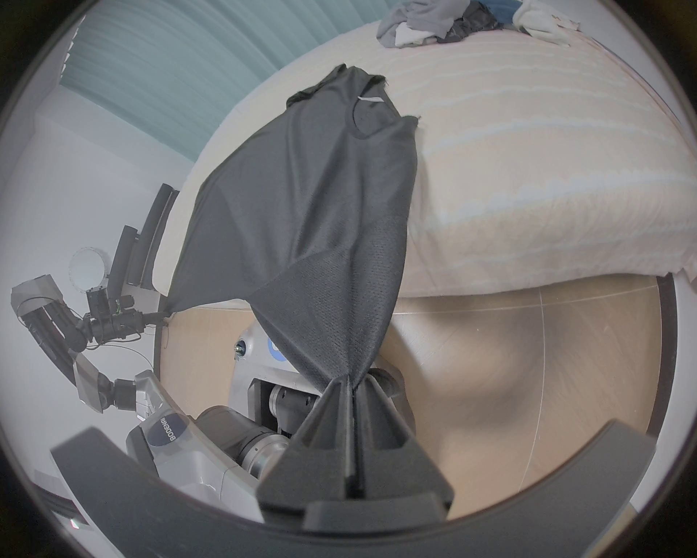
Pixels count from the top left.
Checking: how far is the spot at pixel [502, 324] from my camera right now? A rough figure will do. 398 millimeters
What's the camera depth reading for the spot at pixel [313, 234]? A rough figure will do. 199 millimeters
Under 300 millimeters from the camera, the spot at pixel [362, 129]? yep
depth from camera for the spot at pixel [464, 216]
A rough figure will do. 141 millimeters
